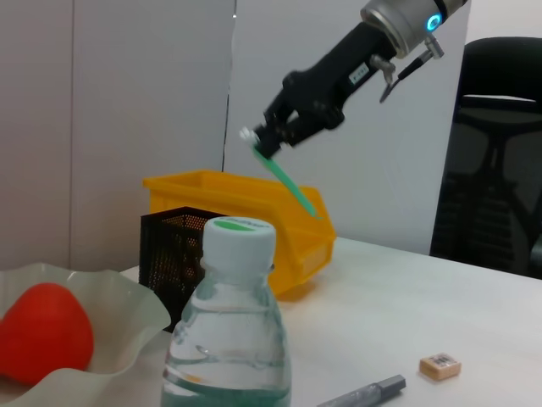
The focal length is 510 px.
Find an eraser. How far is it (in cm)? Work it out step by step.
Position in the image: (441, 366)
Edges: (421, 372), (457, 362)
Size in the image = sqrt((457 - 421)^2 + (372 - 362)^2) = 37 px
Real size: about 3.4 cm
Distance from the camera = focal length * real size / size in the image = 510 * 3.4 / 37 = 46.9 cm
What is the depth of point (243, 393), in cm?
21.3
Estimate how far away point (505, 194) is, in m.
1.647
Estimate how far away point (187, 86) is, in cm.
81.9
